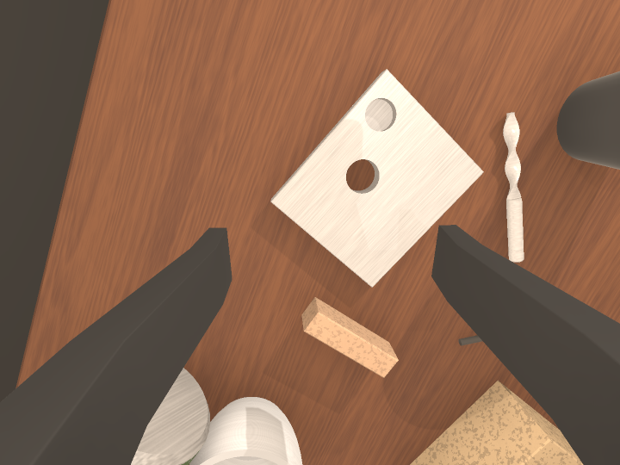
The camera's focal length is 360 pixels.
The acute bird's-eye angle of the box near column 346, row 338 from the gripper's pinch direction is 36 deg.
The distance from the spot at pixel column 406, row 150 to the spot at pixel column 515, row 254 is 9.8 cm.
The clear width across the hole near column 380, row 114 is 1.7 cm.
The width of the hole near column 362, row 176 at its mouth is 1.9 cm.
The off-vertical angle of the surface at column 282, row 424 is 11 deg.
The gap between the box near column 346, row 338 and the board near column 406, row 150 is 2.7 cm.
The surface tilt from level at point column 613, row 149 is 83 deg.
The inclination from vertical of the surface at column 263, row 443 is 0 deg.
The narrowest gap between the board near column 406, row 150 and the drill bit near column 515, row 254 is 1.6 cm.
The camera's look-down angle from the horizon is 74 deg.
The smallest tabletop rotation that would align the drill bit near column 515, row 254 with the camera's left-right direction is 79 deg.
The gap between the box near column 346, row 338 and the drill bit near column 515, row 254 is 9.3 cm.
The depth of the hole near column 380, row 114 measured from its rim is 0.6 cm.
